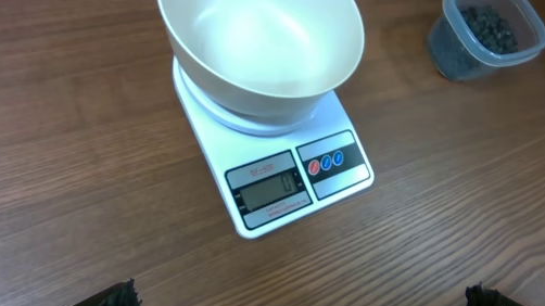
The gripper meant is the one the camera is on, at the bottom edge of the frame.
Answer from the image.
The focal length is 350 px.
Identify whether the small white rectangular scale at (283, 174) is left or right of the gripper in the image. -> left
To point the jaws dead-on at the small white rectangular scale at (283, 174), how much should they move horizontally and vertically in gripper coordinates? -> left by 2.4 cm, down by 6.7 cm
